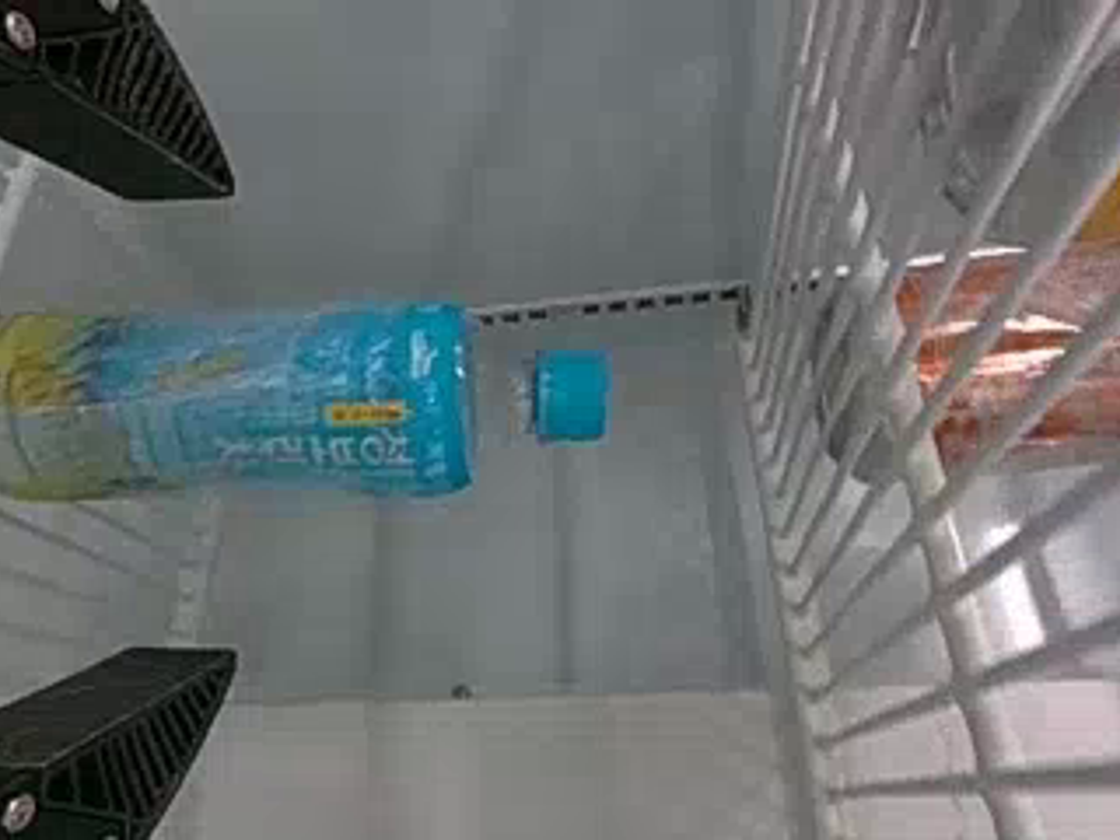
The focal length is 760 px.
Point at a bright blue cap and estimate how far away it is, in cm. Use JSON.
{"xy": [568, 383], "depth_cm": 23.7}
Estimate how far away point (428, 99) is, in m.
0.28
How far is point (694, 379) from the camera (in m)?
0.40
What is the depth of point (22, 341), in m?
0.24
